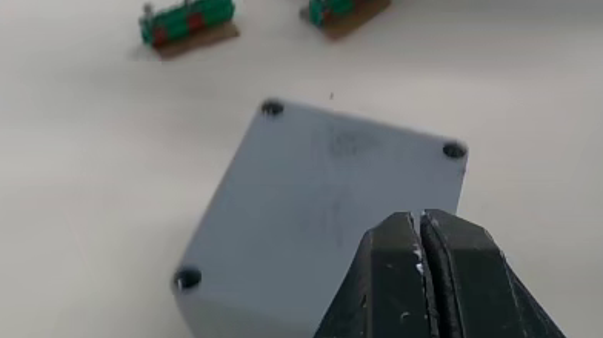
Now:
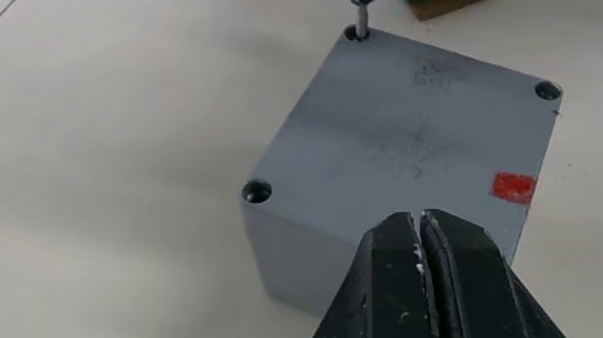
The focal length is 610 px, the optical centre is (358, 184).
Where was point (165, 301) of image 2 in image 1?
out of view
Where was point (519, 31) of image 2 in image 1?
[429, 76]
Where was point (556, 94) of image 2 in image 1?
[462, 152]
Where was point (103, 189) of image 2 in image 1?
[36, 274]
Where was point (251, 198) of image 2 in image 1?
[182, 284]
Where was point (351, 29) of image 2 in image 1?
[267, 103]
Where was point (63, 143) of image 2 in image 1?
out of view
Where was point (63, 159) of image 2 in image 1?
out of view
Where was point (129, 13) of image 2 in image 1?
[47, 87]
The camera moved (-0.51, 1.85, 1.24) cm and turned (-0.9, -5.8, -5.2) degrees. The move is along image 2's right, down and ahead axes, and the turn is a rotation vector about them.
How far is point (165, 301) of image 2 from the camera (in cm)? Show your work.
In image 1: out of view, so can't triangulate
Depth by eye ≈ 20.2 cm
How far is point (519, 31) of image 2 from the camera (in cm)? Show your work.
In image 1: (429, 76)
Lens distortion: small
Corrected for the turn = (429, 76) rotated by (0.9, 5.8, 5.2) degrees = (503, 74)
Disparity in y = 74 − 31 = 43 px
Pixels from centre = 74 − 184 = -110 px
Depth = (focal length × move down − pixels from centre × move ahead) ÷ disparity = (610 × 1.85 − (-110) × 1.24) ÷ 43 = (1128.5 − (-136.4)) ÷ 43 = 1264.9 ÷ 43 = 29.4 cm
